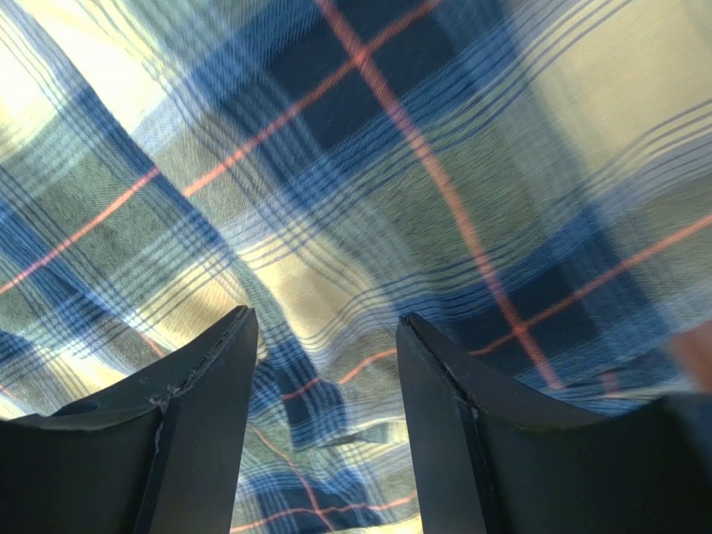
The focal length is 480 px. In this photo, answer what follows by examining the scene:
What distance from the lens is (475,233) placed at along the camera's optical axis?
6.78 inches

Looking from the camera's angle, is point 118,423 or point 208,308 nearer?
point 118,423

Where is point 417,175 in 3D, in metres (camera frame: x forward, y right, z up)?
(0.166, 0.021, 0.032)

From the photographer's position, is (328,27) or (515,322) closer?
(328,27)

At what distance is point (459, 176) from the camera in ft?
0.547

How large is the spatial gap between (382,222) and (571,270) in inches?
2.78

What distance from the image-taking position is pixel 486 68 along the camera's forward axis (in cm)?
15.2

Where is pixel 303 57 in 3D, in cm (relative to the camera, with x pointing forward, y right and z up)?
(15.1, -1.7, 6.7)

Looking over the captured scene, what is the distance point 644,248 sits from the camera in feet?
0.571

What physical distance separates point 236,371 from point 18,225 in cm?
14.0

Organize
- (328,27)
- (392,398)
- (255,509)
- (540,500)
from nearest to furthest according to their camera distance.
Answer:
(540,500)
(328,27)
(392,398)
(255,509)

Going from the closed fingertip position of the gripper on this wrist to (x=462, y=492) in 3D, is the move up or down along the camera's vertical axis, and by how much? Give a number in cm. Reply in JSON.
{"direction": "down", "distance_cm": 1.9}

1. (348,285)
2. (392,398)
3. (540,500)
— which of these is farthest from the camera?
(392,398)

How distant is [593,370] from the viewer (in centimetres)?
18.6

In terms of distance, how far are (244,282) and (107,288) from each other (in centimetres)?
5.9

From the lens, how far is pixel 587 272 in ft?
0.579

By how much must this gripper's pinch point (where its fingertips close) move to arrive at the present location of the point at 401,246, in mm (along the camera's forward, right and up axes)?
(24, 26, 24)

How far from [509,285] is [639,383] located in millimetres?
69

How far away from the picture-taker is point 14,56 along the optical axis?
0.575ft

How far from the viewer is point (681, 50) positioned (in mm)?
149

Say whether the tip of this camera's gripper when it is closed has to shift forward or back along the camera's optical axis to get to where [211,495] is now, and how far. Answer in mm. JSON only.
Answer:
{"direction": "back", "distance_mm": 53}

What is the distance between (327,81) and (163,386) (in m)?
0.111

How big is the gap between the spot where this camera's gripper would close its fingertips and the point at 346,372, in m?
0.063

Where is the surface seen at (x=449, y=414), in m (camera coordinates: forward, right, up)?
(0.083, 0.016, -0.025)

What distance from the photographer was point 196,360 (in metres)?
0.098

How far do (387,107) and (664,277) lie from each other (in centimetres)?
11.6
